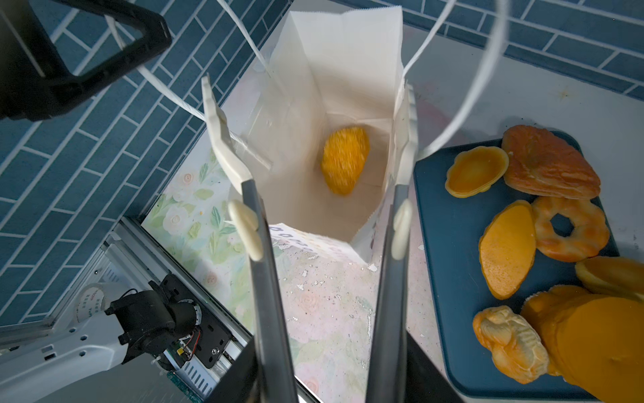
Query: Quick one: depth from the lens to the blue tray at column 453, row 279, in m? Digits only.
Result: 0.385
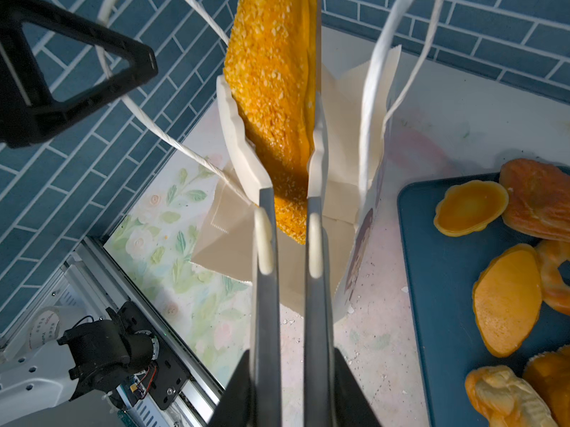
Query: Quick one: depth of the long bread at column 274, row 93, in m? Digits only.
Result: 0.124
